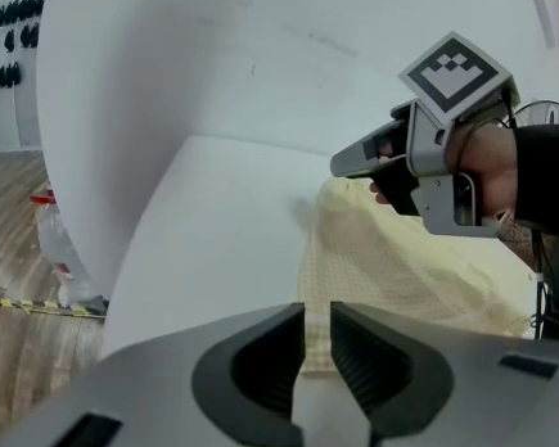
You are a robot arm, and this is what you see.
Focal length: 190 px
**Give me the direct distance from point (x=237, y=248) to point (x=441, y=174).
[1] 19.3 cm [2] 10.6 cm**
1

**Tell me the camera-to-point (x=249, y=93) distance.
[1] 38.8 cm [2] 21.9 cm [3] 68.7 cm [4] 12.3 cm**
1

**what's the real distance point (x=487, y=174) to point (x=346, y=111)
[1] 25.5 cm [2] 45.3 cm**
2

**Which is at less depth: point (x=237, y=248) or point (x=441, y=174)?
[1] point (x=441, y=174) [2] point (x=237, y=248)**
1

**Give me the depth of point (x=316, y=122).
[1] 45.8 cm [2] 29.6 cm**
1

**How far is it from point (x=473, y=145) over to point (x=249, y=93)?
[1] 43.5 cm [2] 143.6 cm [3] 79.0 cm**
1

